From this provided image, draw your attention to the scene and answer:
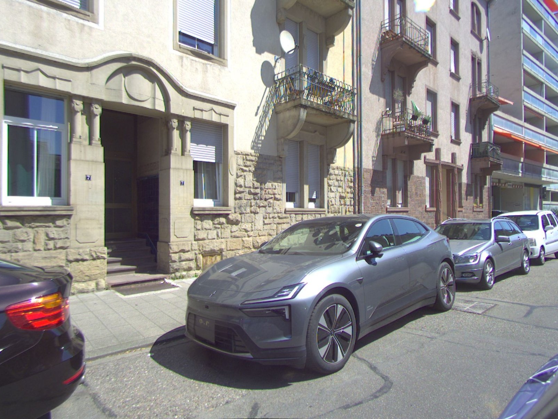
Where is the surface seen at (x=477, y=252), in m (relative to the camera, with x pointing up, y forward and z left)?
(-0.85, 7.28, -4.05)

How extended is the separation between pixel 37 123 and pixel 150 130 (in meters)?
2.69

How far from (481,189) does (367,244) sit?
22.0 m

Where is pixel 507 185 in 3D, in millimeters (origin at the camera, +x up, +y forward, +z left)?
(2139, 33652, -21445)

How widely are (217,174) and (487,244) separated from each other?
251 inches

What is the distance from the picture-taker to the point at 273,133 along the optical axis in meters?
9.82

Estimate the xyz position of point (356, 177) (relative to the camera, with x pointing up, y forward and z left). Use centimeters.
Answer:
(111, 1272, -281)

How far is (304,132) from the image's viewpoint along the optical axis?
10753 mm

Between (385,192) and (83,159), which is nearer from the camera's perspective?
(83,159)

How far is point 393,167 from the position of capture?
1497 cm

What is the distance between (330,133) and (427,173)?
756cm

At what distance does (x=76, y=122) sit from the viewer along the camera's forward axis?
6372mm

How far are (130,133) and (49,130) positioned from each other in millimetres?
2594

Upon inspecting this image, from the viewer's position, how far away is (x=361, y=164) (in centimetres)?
1286

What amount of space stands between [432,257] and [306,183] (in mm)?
5951

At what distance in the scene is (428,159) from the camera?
16811 mm

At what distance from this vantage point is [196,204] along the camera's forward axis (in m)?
8.43

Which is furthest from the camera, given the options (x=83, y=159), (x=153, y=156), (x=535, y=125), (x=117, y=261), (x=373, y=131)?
(x=535, y=125)

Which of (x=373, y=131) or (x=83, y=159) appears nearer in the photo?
(x=83, y=159)

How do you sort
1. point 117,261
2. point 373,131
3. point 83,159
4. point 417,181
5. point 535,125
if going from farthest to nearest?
point 535,125 → point 417,181 → point 373,131 → point 117,261 → point 83,159

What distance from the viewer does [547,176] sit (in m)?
30.6

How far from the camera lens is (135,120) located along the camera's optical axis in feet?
30.0

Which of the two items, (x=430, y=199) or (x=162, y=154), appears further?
(x=430, y=199)
